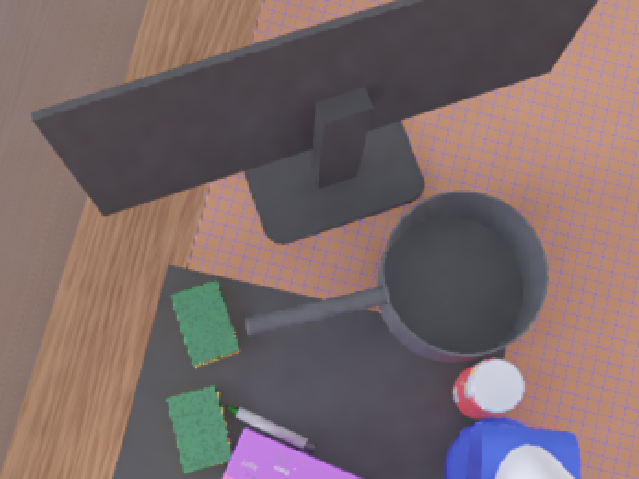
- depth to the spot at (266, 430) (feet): 4.3
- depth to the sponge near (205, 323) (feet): 4.3
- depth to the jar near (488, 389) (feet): 3.9
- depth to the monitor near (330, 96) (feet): 3.6
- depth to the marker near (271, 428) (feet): 4.3
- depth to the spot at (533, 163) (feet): 4.6
